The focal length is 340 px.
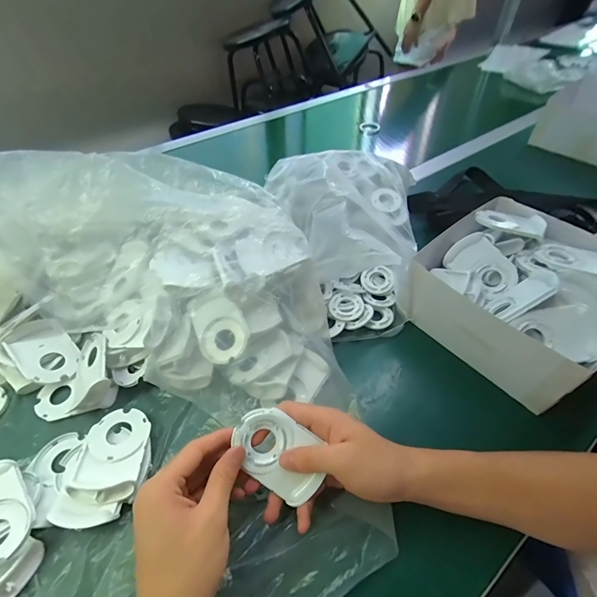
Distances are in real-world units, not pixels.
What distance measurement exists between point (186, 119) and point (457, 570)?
5.722 feet

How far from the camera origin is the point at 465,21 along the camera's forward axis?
1.536 m

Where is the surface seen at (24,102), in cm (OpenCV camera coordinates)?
(-146.0, -104.4, 179.8)

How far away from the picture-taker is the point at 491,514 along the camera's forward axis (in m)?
0.273

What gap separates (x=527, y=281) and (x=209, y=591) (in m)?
0.412

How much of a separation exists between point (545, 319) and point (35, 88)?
244.7cm

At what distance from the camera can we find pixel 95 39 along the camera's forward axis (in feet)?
5.521

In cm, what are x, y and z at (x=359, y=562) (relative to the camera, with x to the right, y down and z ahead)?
(5.1, 21.9, 28.1)

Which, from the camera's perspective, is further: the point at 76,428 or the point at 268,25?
the point at 268,25

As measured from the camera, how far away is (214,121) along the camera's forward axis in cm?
164.2

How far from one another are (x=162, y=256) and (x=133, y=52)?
6.316ft

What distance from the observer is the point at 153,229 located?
1.342ft

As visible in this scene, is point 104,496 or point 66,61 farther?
point 66,61

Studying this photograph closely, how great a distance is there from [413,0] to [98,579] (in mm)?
2190

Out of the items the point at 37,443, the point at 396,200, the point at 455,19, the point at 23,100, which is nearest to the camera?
the point at 37,443

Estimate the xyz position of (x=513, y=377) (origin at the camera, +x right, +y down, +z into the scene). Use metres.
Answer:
(0.231, 0.085, 0.362)

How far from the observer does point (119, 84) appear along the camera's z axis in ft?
6.097

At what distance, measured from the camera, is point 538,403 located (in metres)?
0.355

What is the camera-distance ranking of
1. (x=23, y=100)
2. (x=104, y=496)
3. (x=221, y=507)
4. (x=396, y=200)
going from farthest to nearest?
(x=23, y=100), (x=396, y=200), (x=104, y=496), (x=221, y=507)

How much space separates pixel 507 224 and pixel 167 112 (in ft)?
6.880

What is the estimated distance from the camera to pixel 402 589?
0.891 ft

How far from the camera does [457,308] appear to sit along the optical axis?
1.215 ft

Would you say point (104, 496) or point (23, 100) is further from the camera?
point (23, 100)
